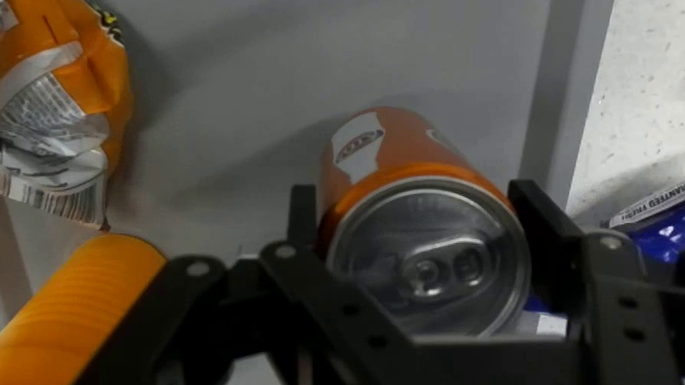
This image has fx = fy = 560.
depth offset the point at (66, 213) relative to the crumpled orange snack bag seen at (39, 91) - 3 centimeters
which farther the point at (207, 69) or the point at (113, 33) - The point at (207, 69)
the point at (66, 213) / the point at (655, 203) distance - 27 centimeters
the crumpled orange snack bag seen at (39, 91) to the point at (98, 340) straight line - 10 centimeters
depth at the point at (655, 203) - 28 centimeters
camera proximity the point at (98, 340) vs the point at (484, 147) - The point at (98, 340)
